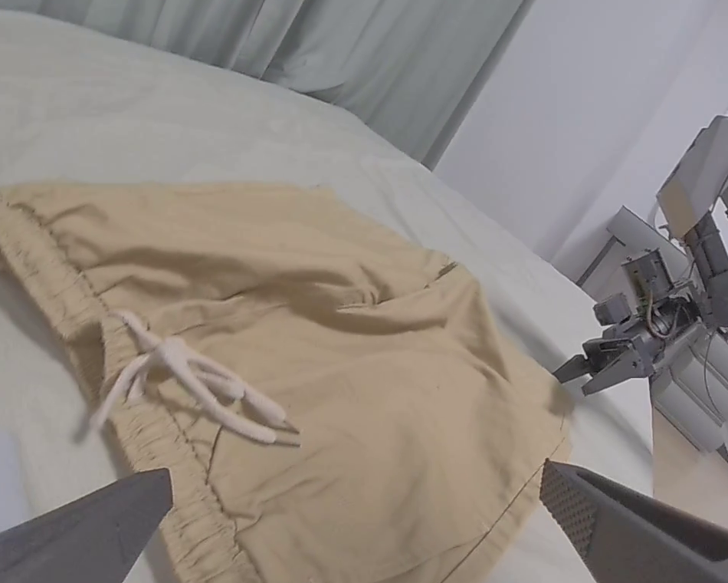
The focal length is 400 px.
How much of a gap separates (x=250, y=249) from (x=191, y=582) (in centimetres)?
18.4

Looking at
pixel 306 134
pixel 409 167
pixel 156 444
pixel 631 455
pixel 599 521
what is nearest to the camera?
pixel 599 521

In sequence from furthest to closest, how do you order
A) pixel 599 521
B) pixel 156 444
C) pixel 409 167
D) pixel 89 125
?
pixel 409 167 → pixel 89 125 → pixel 156 444 → pixel 599 521

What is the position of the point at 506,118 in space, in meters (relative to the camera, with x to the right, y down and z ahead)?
(0.803, -0.956, 2.033)

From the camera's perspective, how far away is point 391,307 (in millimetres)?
353

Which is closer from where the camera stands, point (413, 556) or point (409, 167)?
point (413, 556)

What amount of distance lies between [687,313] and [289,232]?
0.48 m

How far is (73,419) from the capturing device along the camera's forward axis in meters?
0.16

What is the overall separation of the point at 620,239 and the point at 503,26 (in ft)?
4.56

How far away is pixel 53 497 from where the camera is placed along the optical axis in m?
0.13

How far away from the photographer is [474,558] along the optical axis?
201 mm

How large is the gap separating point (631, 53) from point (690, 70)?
518mm

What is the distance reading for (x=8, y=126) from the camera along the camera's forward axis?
28.3 centimetres

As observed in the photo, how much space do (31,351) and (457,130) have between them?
2288mm

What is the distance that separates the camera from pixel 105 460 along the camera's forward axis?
0.15m

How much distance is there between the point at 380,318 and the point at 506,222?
6.942 feet

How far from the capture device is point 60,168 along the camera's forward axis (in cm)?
28.6

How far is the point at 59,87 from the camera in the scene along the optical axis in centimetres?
40.9

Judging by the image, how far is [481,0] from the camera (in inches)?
62.13

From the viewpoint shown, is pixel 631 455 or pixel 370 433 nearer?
pixel 370 433

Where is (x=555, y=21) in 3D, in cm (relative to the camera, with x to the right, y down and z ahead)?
(106.2, -145.7, 176.8)

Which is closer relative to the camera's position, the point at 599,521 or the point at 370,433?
the point at 599,521

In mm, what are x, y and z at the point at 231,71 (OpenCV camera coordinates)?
(-427, -712, 1140)
